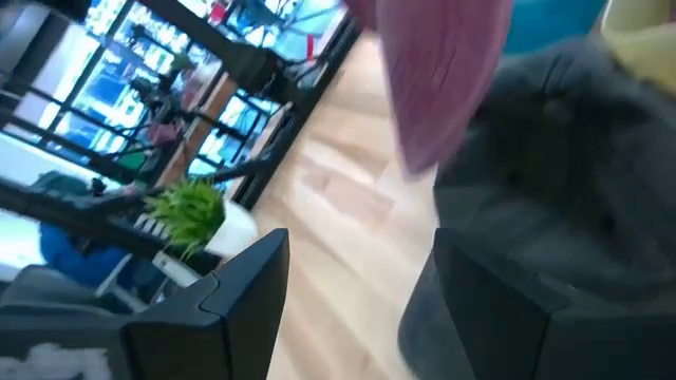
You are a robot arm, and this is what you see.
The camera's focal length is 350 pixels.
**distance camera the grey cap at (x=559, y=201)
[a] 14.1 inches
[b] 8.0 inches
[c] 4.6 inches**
[b]

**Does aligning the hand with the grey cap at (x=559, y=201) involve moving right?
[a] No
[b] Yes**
[b]

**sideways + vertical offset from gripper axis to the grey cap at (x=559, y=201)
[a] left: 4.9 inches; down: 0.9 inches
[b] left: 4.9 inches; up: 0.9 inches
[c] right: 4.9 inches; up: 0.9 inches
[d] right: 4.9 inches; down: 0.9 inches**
[d]

